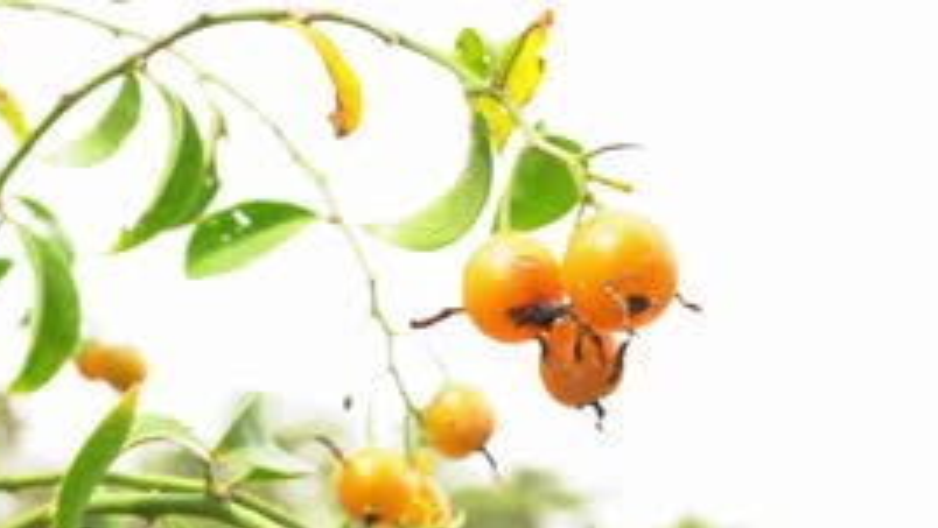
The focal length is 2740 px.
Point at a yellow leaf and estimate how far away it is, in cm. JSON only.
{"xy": [337, 78], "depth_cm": 48.6}
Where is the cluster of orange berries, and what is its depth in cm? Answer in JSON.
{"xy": [575, 298], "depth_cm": 42.0}
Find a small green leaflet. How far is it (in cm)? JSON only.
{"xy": [85, 480], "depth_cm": 42.8}
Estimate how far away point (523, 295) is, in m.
0.426
